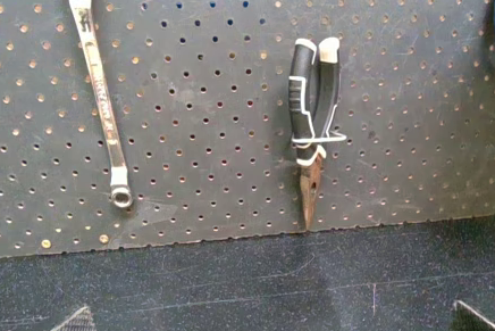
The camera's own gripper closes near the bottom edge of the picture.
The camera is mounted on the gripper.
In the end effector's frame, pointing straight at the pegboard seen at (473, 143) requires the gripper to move down.
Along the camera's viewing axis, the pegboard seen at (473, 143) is 36.0 cm out.
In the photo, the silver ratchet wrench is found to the left of the gripper.
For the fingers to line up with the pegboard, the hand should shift 18.9 cm to the right.
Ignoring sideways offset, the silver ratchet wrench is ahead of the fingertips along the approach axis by 21.2 cm.
